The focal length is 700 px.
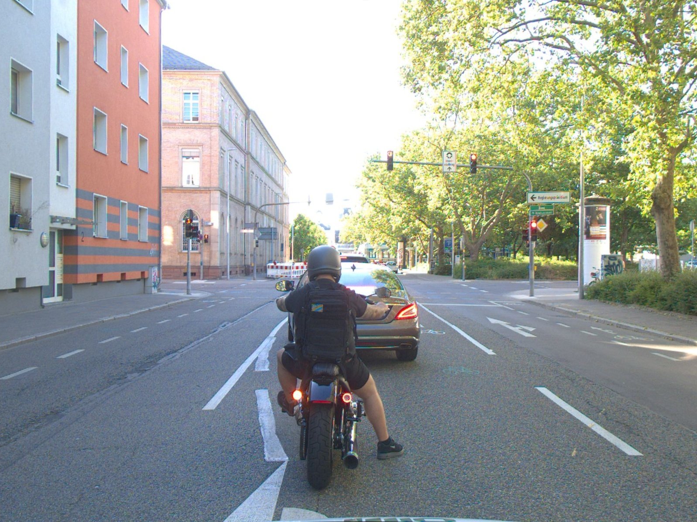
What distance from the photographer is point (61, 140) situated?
70.1ft

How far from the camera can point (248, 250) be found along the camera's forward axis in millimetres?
60729

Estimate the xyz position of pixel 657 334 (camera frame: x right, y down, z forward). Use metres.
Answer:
(6.86, 1.56, 15.47)

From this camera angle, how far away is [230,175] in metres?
53.9

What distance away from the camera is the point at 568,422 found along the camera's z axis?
22.2ft

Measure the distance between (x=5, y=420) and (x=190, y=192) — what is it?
42.4 m

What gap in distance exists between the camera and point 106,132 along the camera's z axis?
2458 cm

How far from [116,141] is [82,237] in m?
4.65

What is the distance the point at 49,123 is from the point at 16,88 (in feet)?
4.56

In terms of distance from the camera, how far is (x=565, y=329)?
1611 cm

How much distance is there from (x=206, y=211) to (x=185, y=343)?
3602 cm

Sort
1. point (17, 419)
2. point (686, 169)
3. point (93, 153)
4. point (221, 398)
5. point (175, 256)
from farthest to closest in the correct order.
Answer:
point (175, 256) > point (93, 153) > point (686, 169) > point (221, 398) > point (17, 419)

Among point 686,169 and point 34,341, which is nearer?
point 34,341

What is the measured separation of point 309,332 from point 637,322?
14.6m

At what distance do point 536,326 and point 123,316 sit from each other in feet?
35.6

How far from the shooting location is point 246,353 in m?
11.6

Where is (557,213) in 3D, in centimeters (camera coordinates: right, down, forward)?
(1750, -377, 5839)

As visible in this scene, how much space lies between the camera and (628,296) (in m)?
22.7

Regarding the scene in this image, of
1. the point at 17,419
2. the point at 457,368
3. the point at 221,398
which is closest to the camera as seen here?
the point at 17,419

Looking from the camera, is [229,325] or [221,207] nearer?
[229,325]

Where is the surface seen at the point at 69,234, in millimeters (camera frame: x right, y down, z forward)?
(-8663, -788, 22055)

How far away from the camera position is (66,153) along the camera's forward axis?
70.3ft
